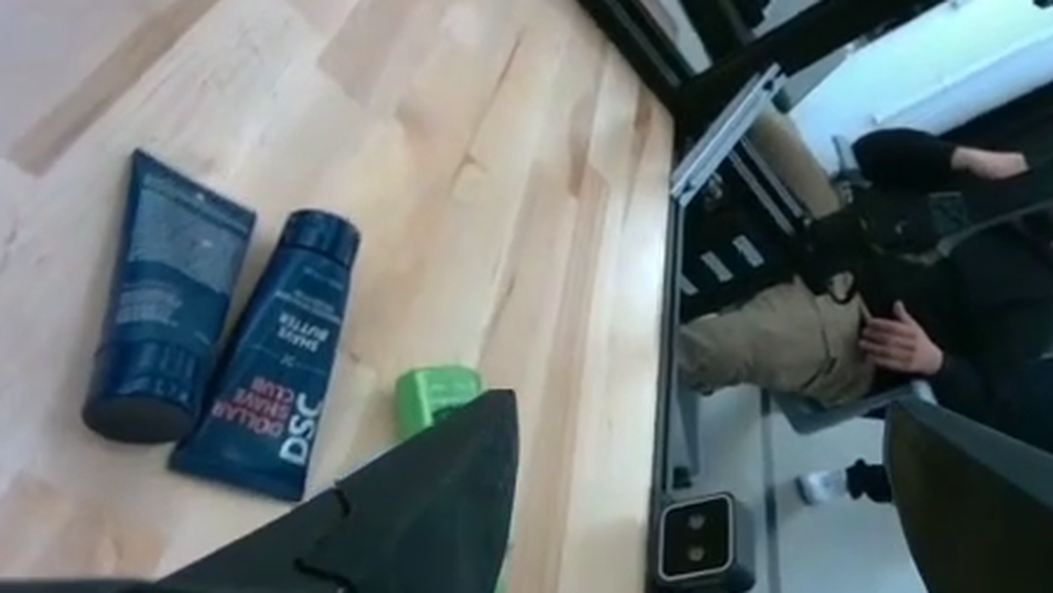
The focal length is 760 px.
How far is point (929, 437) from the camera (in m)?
0.093
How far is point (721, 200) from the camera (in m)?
0.764
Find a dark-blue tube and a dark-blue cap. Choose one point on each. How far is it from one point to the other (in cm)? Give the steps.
Dark-blue tube: pixel (249, 446), depth ≈ 24.8 cm
Dark-blue cap: pixel (317, 230), depth ≈ 28.1 cm
Difference in the image plane ≈ 7.4 cm
Depth difference = 28.1 − 24.8 = 3.3 cm
Straight-line distance = √(difference in the image plane² + depth difference²) = √(7.4² + 3.3²) = 8.1 cm
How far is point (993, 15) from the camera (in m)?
3.662
